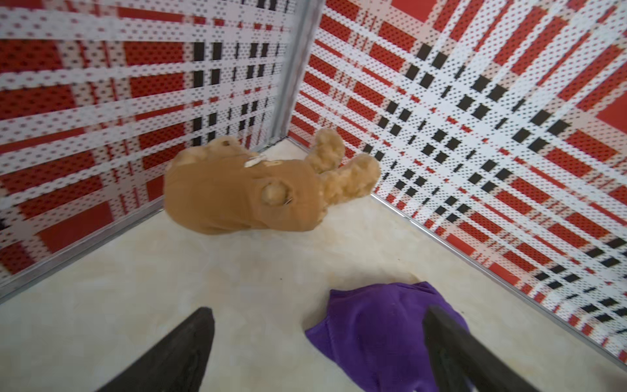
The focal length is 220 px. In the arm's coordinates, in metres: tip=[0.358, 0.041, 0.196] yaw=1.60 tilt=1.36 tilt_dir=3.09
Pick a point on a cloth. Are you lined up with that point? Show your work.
Cloth: at (373, 332)
Where the gripper would land if lowered vertically: below the picture
Gap right in the picture ≈ 0.127 m
Gap up in the picture ≈ 0.056 m
Picture right, in the arm's axes = (cos(yaw), sin(yaw)) = (cos(1.60), sin(1.60)) = (-0.029, 1.000)
Picture up, in the arm's axes = (-sin(yaw), cos(yaw)) = (-1.000, -0.029)
Move = gap right × picture right + gap up × picture up = 0.127 × (-0.029, 1.000) + 0.056 × (-1.000, -0.029) = (-0.060, 0.125) m
New position = tip + move = (0.358, 0.041) + (-0.060, 0.125) = (0.298, 0.166) m
Distance to move = √((-0.060)² + 0.125²) = 0.139 m
Lined up (within 0.02 m)? 0.139 ≥ 0.02, so no
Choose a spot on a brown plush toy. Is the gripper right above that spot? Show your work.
Brown plush toy: at (244, 190)
Where the gripper would land if lowered vertically: below the picture
Gap right in the picture ≈ -0.053 m
Gap up in the picture ≈ 0.166 m
Picture right, in the arm's axes = (cos(yaw), sin(yaw)) = (cos(1.60), sin(1.60)) = (-0.029, 1.000)
Picture up, in the arm's axes = (-sin(yaw), cos(yaw)) = (-1.000, -0.029)
Move = gap right × picture right + gap up × picture up = -0.053 × (-0.029, 1.000) + 0.166 × (-1.000, -0.029) = (-0.164, -0.058) m
New position = tip + move = (0.358, 0.041) + (-0.164, -0.058) = (0.194, -0.017) m
Distance to move = √((-0.164)² + (-0.058)²) = 0.174 m
Lined up (within 0.02 m)? 0.174 ≥ 0.02, so no
